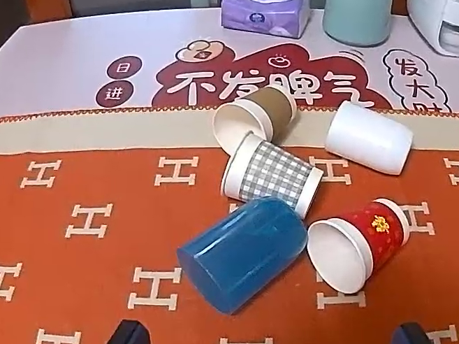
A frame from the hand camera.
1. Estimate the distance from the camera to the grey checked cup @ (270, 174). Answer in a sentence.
It's about 42.7 cm away.
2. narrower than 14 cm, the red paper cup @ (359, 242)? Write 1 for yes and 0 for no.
1
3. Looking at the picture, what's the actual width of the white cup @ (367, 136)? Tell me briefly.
Just about 6.5 cm.
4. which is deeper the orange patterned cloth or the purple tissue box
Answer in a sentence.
It's the purple tissue box.
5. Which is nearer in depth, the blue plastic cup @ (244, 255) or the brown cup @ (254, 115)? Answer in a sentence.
The closer one is the blue plastic cup.
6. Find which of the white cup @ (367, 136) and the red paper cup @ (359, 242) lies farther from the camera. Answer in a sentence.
The more distant is the white cup.
